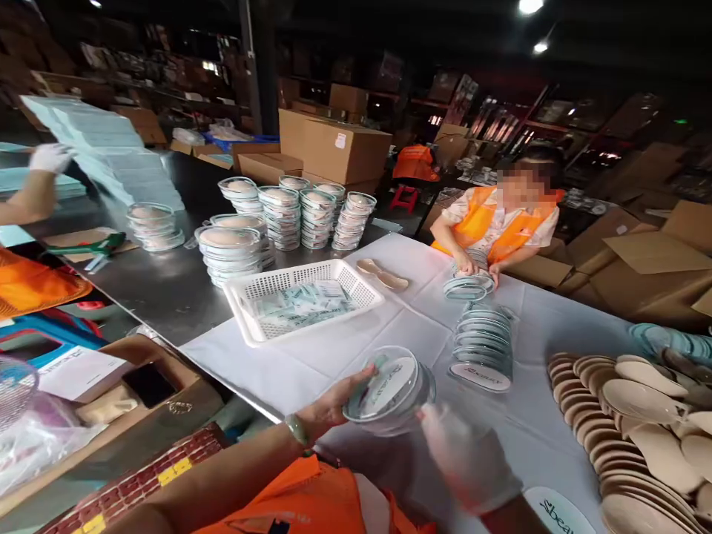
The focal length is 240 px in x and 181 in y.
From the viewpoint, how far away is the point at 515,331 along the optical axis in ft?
2.872

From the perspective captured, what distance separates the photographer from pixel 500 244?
106.2 centimetres

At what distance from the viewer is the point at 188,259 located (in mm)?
1076

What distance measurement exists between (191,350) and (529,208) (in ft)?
4.418

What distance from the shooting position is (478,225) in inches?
41.02

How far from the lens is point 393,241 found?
129.7 cm

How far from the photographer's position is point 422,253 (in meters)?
1.234

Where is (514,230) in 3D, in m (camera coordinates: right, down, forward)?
(0.703, -0.212, 0.994)

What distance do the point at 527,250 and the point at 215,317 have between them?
1.282m

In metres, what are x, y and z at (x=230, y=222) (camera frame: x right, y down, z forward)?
(-0.427, -0.202, 0.848)

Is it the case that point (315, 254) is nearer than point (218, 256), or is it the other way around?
point (218, 256)

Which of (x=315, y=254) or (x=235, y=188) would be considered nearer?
(x=235, y=188)

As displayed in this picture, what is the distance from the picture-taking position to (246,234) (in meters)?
0.761

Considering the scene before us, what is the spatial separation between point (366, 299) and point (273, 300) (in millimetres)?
313

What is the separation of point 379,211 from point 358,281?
3.802 metres

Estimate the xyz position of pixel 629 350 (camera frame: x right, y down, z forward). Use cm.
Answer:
(111.5, 45.3, 87.0)

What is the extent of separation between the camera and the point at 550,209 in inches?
36.04

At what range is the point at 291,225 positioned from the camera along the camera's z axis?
41.31 inches

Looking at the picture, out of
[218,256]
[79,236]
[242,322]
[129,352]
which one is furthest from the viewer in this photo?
[79,236]

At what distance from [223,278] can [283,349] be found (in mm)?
376

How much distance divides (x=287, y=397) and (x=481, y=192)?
1.165m

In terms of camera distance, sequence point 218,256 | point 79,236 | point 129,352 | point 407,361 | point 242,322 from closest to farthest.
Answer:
point 407,361, point 242,322, point 218,256, point 129,352, point 79,236

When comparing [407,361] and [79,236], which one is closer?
[407,361]
